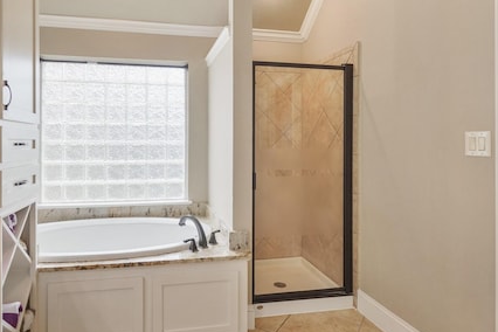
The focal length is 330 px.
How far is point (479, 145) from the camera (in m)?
1.545
